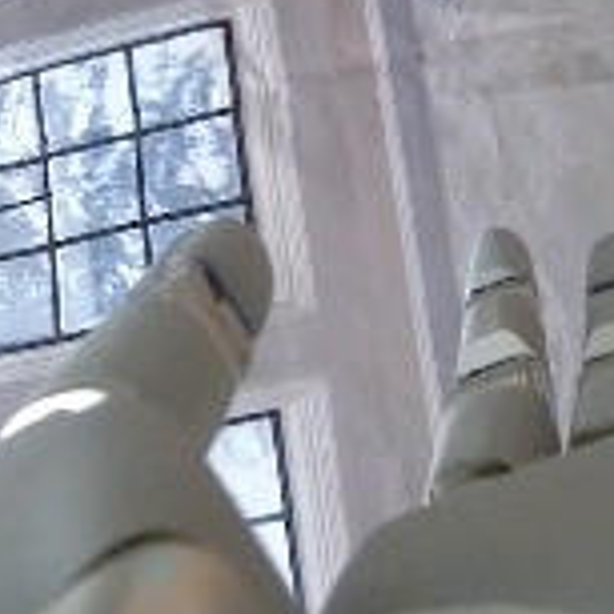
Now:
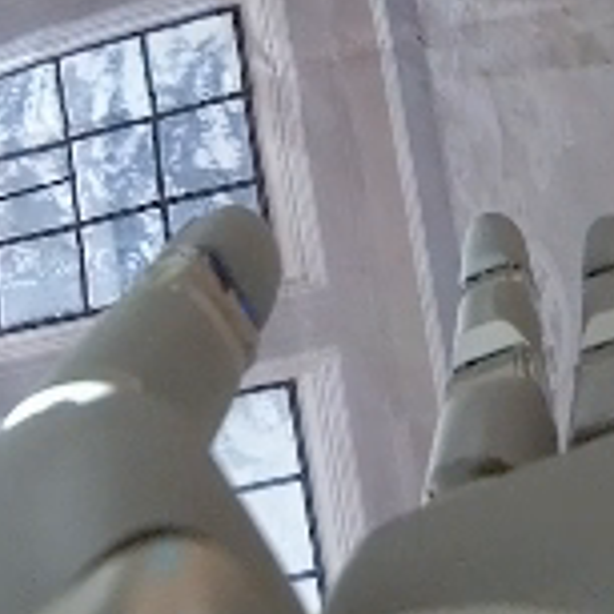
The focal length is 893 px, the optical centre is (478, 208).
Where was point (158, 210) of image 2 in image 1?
[138, 230]
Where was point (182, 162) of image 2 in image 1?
[165, 180]
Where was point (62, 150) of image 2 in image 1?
[37, 167]
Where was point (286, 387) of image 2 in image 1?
[270, 417]
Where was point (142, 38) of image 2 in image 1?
[127, 52]
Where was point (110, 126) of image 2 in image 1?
[90, 142]
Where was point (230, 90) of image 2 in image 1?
[219, 106]
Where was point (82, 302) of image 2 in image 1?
[53, 328]
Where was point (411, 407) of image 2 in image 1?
[401, 435]
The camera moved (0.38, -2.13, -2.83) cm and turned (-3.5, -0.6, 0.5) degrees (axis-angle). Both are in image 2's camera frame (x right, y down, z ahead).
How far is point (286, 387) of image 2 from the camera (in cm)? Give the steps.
In image 1: (270, 417)
Lens distortion: small, but non-square pixels can throw off triangulation
Estimated depth: about 56.4 cm
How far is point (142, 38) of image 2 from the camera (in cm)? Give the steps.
In image 1: (127, 52)
Lens distortion: small, but non-square pixels can throw off triangulation
Estimated depth: about 60.2 cm
